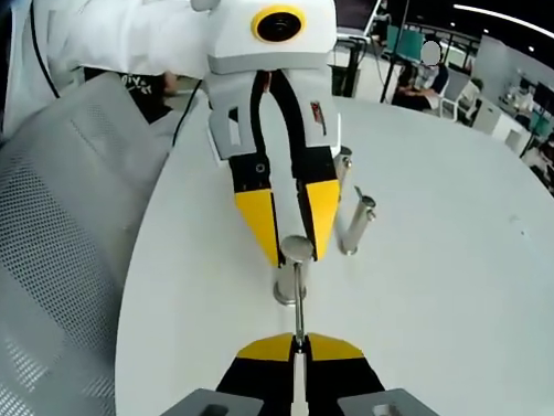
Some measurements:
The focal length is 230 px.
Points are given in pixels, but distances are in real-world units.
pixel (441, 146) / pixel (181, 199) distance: 52.3cm
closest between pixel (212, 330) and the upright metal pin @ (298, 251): the upright metal pin @ (298, 251)
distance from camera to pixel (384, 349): 14.4cm
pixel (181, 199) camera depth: 25.5cm
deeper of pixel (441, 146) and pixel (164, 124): pixel (164, 124)
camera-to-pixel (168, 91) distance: 91.6cm
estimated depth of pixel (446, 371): 12.1cm
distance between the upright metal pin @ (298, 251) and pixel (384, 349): 11.0cm
